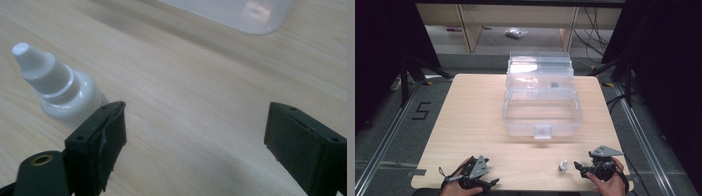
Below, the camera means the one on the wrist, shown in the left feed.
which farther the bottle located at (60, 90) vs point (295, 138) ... bottle located at (60, 90)
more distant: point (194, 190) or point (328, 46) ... point (328, 46)
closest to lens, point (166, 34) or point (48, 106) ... point (48, 106)
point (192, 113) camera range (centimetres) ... 15.4
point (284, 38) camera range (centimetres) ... 18.2
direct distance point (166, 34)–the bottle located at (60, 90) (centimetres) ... 12.4
